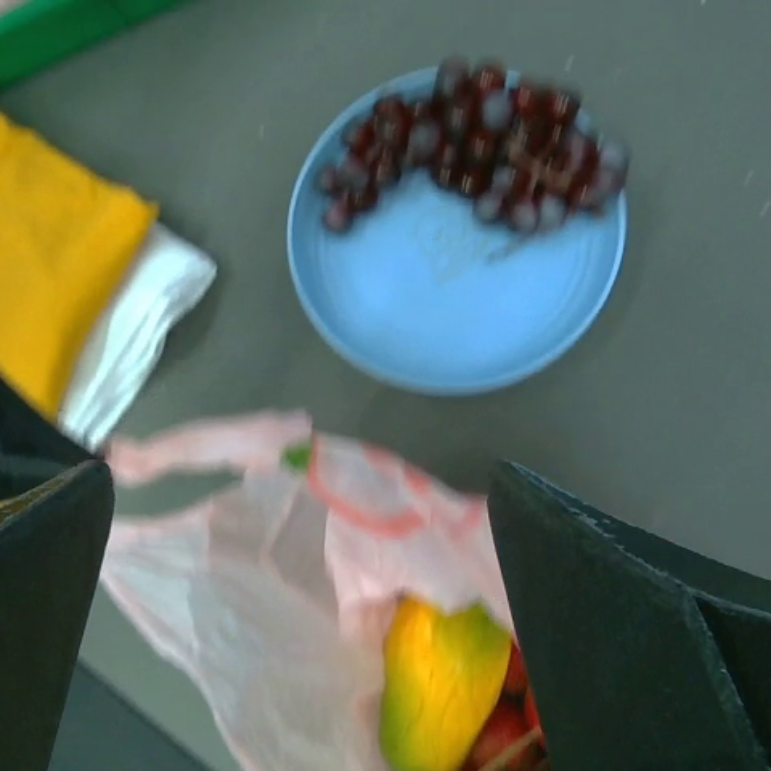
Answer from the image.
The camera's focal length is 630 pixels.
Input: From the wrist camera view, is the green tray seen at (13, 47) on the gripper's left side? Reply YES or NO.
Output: YES
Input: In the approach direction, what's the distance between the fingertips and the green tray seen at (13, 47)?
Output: 39.1cm
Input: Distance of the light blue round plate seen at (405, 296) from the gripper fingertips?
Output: 27.3cm
